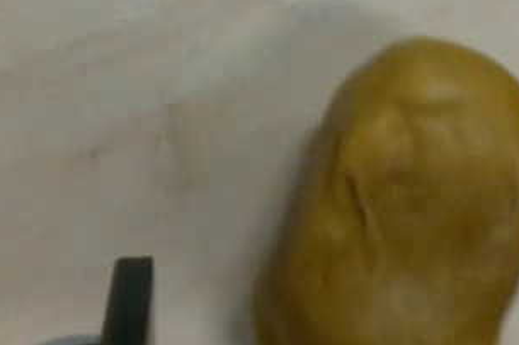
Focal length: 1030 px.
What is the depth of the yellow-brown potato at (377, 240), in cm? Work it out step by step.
Actual size ≈ 4.9 cm
Edges: (292, 211), (515, 288)
Size in the image = √((515 - 292)² + (288 - 211)²) = 236 px
Depth = focal length × actual size / size in the image = 1030 × 4.9 / 236 = 21.4 cm
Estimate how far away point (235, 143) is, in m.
0.27
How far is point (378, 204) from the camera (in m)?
0.21
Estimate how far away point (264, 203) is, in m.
0.27
